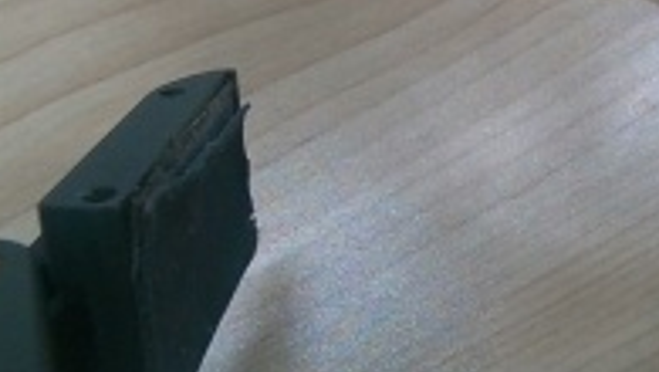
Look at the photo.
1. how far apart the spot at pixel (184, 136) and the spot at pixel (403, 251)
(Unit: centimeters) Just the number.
6.1
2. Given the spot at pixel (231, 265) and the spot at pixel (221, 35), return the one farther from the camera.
spot at pixel (221, 35)
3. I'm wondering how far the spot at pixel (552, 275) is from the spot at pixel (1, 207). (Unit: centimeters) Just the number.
10.2
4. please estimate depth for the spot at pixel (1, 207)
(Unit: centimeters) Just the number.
14.5
